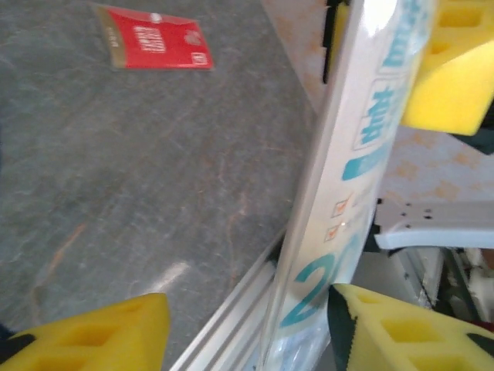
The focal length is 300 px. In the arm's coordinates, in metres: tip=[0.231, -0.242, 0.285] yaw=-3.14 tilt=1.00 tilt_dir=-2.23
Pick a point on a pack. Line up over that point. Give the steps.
Pack: pixel (347, 178)
Spot straight below the gripper: (247, 298)
Gap right in the image ≈ -0.006 m (measured parallel to the ground, though from here the point appears right of the landing spot)
Gap up in the image ≈ 0.028 m
Image right, in the arm's axes = (cos(yaw), sin(yaw)) = (cos(-3.14), sin(-3.14)) = (-1.000, -0.002)
Image up, in the arm's axes = (-sin(yaw), cos(yaw)) = (0.002, -1.000)
Move = gap right × image right + gap up × image up = -0.006 × (-1.000, -0.002) + 0.028 × (0.002, -1.000) = (0.006, -0.028) m
New position = tip + move = (0.231, -0.242) + (0.006, -0.028) = (0.237, -0.270) m
Length of the move = √(0.006² + (-0.028)²) = 0.029 m
Lined up to begin with (within 0.02 m)? 0.029 ≥ 0.02, so no
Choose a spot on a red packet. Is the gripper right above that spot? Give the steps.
Red packet: pixel (154, 46)
Spot straight below the gripper: (247, 298)
Gap right in the image ≈ 0.077 m (measured parallel to the ground, though from here the point appears left of the landing spot)
Gap up in the image ≈ 0.305 m
Image right, in the arm's axes = (cos(yaw), sin(yaw)) = (cos(-3.14), sin(-3.14)) = (-1.000, -0.002)
Image up, in the arm's axes = (-sin(yaw), cos(yaw)) = (0.002, -1.000)
Move = gap right × image right + gap up × image up = 0.077 × (-1.000, -0.002) + 0.305 × (0.002, -1.000) = (-0.076, -0.305) m
New position = tip + move = (0.231, -0.242) + (-0.076, -0.305) = (0.155, -0.547) m
Length of the move = √((-0.076)² + (-0.305)²) = 0.314 m
Lined up (within 0.02 m)? 0.314 ≥ 0.02, so no
